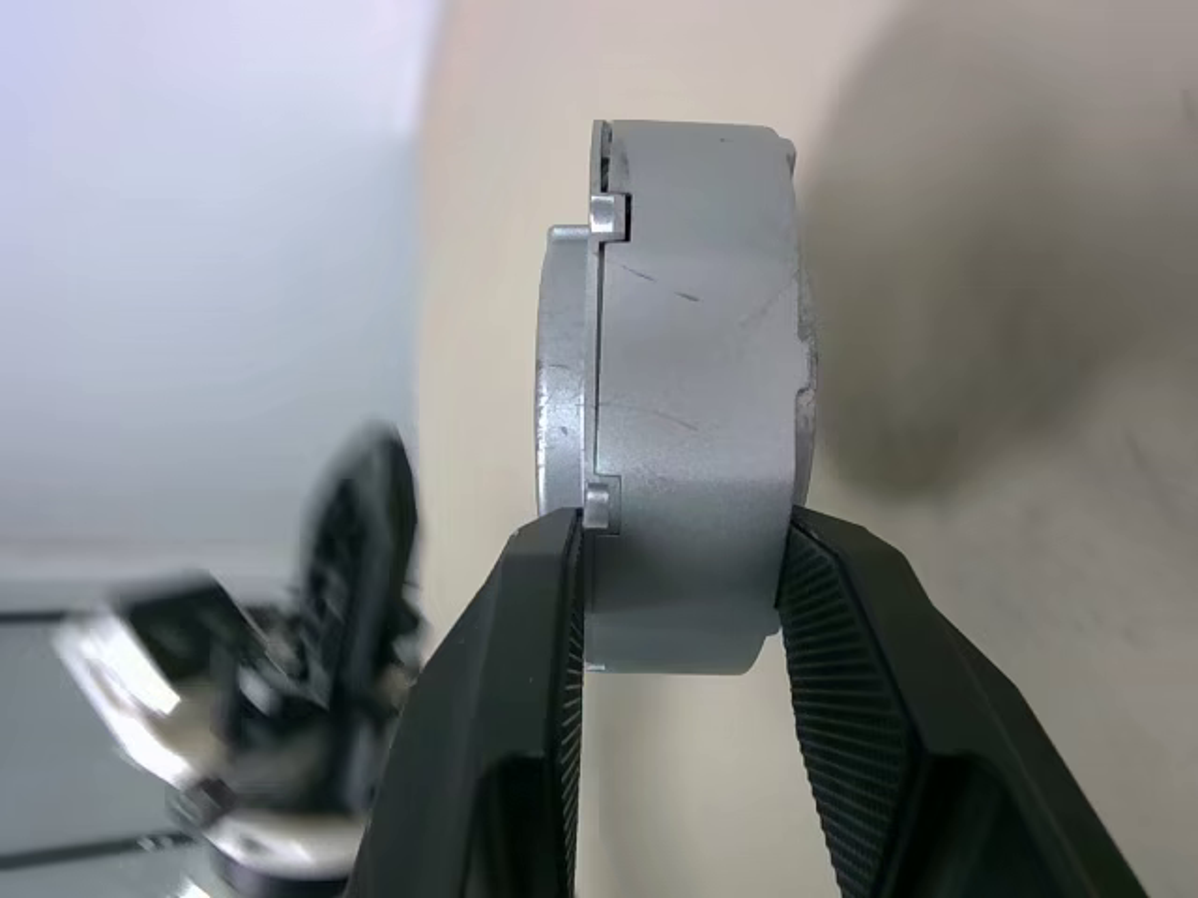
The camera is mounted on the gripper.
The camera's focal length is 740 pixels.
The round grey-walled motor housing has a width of 3 cm.
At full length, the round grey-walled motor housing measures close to 8 cm.
